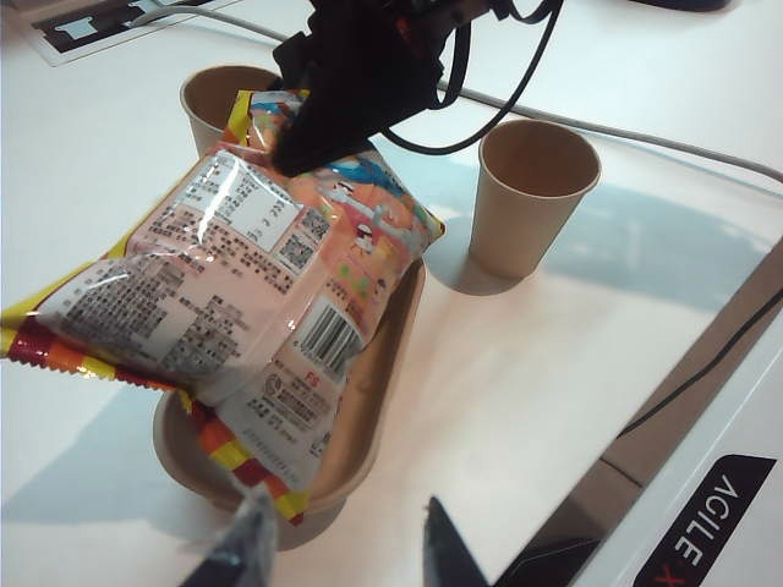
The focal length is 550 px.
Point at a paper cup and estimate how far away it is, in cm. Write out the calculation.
Position in the image: (540, 168)
Edges: (471, 256), (563, 128)
Span in the image = √((563 − 471)² + (256 − 128)²) = 158 px
Real span ≈ 10.5 cm
Distance from the camera = focal length × real span / span in the image = 550 × 10.5 / 158 = 36.6 cm
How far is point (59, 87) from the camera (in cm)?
48.5
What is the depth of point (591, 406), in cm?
35.1
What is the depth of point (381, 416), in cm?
28.6
